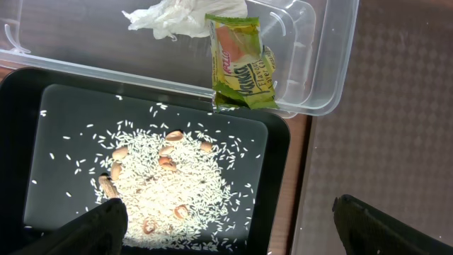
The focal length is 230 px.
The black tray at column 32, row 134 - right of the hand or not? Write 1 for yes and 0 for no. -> 0
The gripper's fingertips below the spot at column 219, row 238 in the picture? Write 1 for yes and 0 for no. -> 0.
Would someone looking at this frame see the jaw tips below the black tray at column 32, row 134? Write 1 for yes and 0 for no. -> 1.
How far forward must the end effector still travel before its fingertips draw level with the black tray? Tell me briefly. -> That'd be 5 inches.
